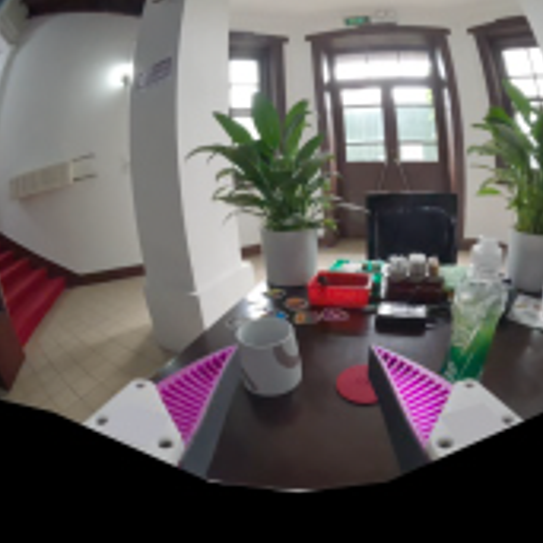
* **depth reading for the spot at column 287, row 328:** 41.5 centimeters.
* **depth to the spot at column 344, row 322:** 56.5 centimeters.
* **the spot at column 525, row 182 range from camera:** 46.2 centimeters.
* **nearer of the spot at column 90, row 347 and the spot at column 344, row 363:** The spot at column 344, row 363.
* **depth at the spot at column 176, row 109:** 114.3 centimeters.
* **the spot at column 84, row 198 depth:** 269.3 centimeters.
